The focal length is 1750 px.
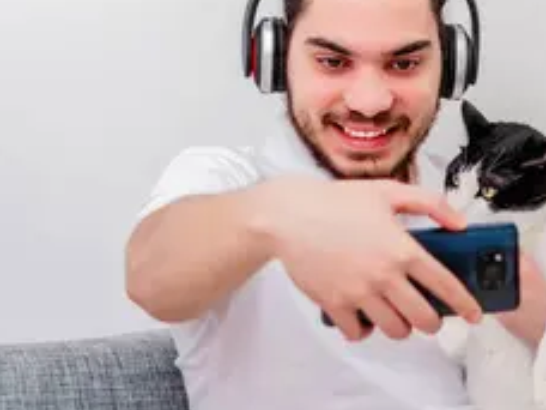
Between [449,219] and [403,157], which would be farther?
[403,157]

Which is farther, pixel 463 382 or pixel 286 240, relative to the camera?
pixel 463 382

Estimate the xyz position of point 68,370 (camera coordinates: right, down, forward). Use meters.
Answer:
(-0.23, 0.19, 1.99)

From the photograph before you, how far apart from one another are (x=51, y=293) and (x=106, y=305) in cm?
7

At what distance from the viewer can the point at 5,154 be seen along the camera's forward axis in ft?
7.28

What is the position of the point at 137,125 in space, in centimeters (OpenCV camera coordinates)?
(-17, -10, 228)

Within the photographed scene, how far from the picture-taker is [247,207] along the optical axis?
1.48m

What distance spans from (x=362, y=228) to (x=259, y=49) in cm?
49

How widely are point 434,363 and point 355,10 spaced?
37cm

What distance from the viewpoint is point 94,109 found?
7.40ft

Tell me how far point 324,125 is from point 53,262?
57 centimetres

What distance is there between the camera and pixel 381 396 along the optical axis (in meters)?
1.74

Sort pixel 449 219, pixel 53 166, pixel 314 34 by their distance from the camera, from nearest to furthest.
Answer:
pixel 449 219, pixel 314 34, pixel 53 166

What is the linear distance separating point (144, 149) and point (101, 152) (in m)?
0.06

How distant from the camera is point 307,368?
173cm

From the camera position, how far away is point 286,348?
1732 mm

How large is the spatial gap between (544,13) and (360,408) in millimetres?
915

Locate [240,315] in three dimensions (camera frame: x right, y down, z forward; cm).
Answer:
(-3, 11, 175)

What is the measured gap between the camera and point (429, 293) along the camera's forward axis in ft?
4.48

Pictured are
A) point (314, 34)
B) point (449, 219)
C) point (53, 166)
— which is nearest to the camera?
point (449, 219)

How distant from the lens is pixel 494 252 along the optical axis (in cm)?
143

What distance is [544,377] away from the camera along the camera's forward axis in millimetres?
1725
